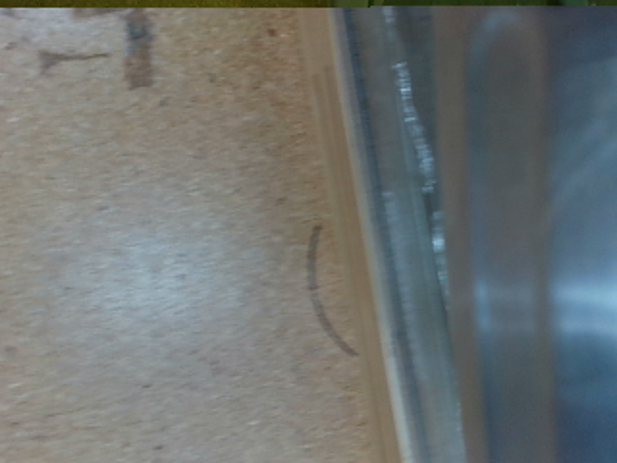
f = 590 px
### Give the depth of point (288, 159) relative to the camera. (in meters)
about 0.280 meters

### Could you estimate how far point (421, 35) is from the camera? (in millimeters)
about 200 millimeters

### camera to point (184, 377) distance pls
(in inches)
about 11.2 inches

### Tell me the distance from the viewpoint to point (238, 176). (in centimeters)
about 27.7 centimeters

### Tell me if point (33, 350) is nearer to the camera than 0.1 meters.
no

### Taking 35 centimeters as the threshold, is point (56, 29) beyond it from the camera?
no

